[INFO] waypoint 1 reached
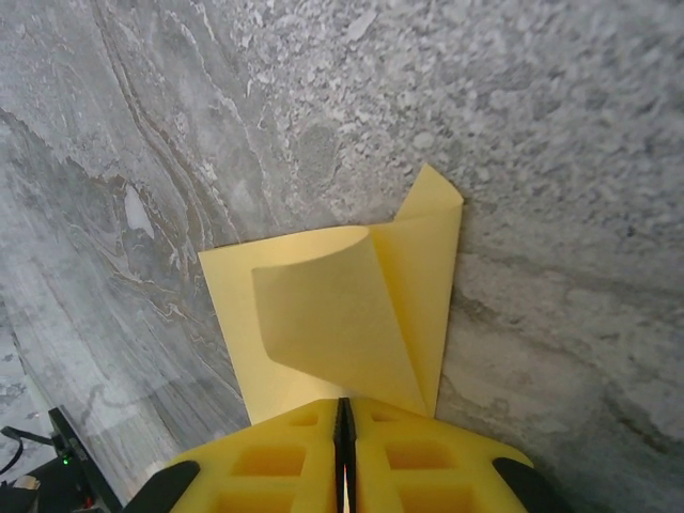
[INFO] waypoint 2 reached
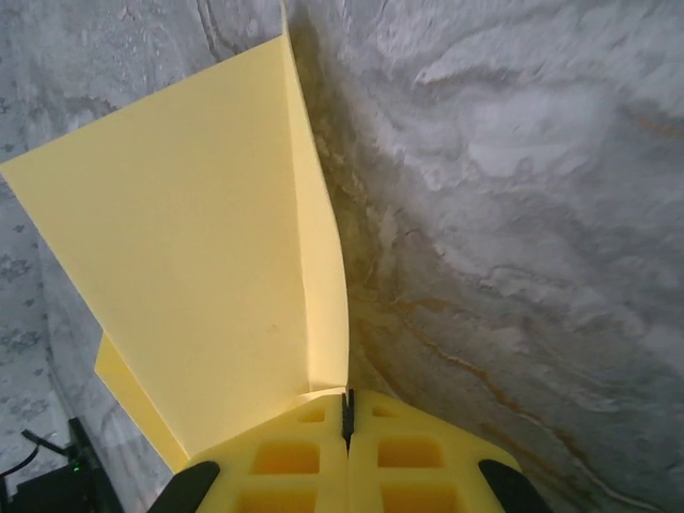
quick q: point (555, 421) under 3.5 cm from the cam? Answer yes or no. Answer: no
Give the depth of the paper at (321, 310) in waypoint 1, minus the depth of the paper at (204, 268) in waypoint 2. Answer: -2.5 cm
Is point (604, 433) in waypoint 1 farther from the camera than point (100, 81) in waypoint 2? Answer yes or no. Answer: no
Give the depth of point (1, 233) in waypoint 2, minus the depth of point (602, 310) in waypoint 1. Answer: 54.7 cm
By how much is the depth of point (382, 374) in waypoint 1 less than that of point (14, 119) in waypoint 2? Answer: 50.7 cm
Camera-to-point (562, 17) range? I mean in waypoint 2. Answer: roughly 6.6 cm
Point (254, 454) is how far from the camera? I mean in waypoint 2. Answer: roughly 6.7 cm
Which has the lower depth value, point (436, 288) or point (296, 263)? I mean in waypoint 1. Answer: point (436, 288)
